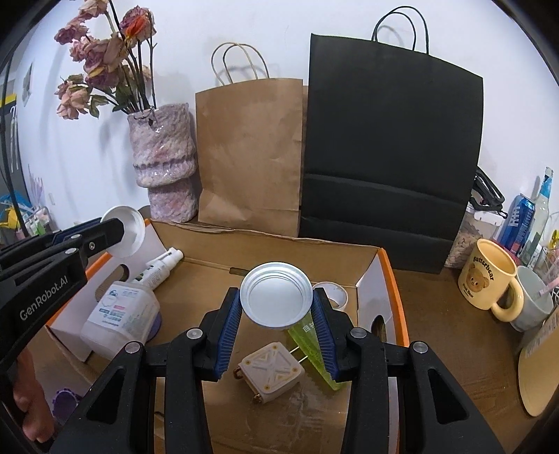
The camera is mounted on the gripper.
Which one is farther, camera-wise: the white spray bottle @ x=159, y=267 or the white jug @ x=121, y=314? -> The white spray bottle is the farther one.
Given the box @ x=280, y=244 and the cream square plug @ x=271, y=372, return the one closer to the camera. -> The nearer one is the cream square plug.
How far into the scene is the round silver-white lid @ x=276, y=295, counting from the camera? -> Around 11.1 cm.
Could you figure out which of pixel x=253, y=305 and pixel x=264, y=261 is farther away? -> It's pixel x=264, y=261.
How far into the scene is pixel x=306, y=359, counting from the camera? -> It's 18.2 cm away.
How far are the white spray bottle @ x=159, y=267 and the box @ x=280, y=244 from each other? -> It's about 16.5 cm.
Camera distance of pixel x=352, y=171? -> 25.3 cm.
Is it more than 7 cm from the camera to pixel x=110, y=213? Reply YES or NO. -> YES
